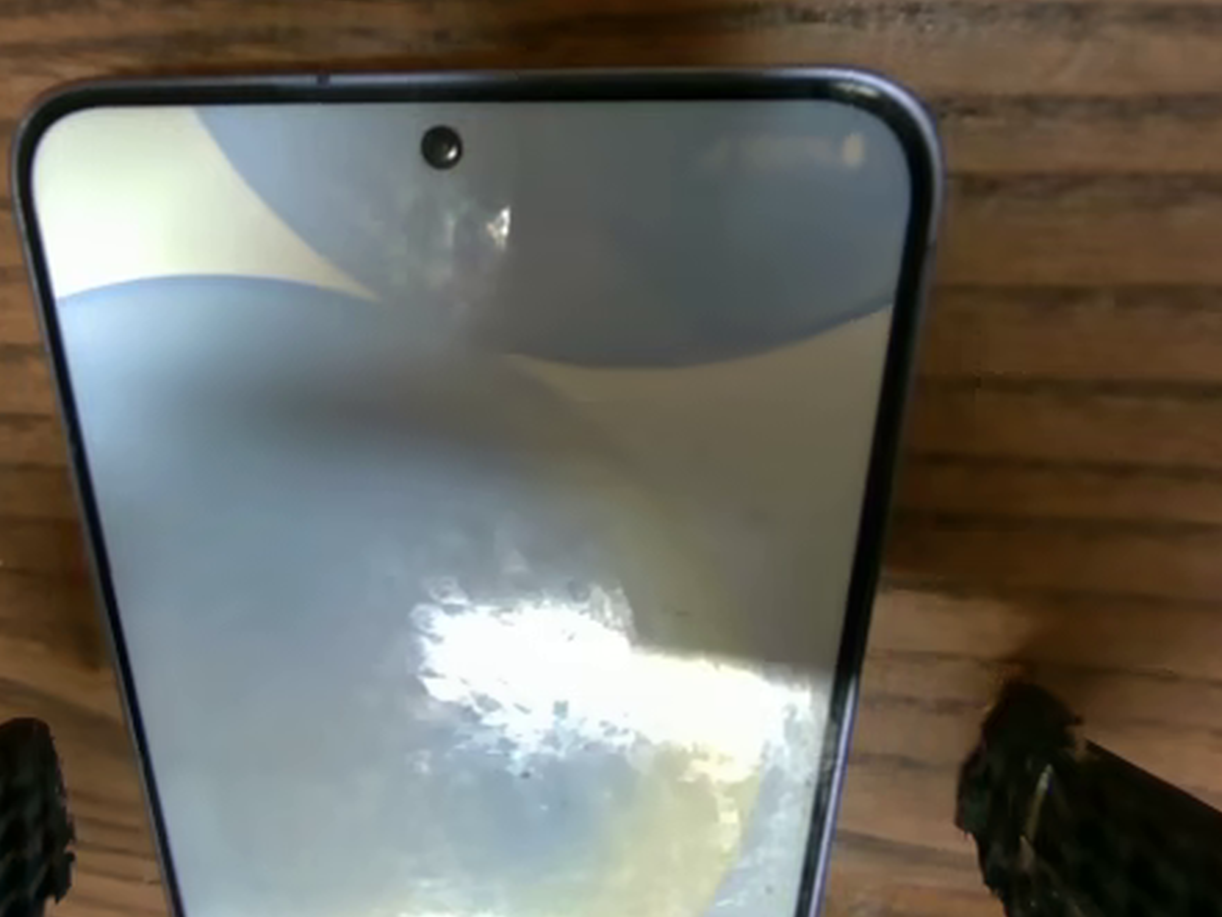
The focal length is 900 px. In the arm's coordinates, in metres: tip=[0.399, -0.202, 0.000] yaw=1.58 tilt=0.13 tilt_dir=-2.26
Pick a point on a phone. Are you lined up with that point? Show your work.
Phone: pixel (483, 317)
Going straight down, the gripper lands at: (493, 769)
Gap right in the image ≈ -0.001 m
Gap up in the image ≈ 0.049 m
Image right, in the arm's axes = (cos(yaw), sin(yaw)) = (cos(1.58), sin(1.58)) = (-0.009, 1.000)
Image up, in the arm's axes = (-sin(yaw), cos(yaw)) = (-1.000, -0.009)
Move = gap right × image right + gap up × image up = -0.001 × (-0.009, 1.000) + 0.049 × (-1.000, -0.009) = (-0.049, -0.001) m
Goal = tip + move = (0.399, -0.202) + (-0.049, -0.001) = (0.350, -0.203) m
Distance to move = √((-0.049)² + (-0.001)²) = 0.049 m
Lined up (within 0.02 m)? 0.049 ≥ 0.02, so no
